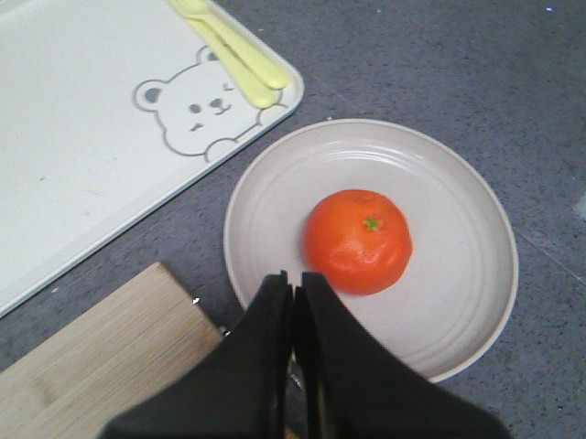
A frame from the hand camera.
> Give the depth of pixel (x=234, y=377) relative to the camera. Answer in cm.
7.1 centimeters.
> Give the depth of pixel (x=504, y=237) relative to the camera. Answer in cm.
31.4 centimeters.
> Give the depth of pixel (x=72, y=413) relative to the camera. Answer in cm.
25.9 centimeters.
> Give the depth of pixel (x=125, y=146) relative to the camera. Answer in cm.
36.1 centimeters.
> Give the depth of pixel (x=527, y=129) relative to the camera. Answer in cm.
38.7 centimeters.
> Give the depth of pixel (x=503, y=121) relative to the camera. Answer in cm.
39.1 centimeters.
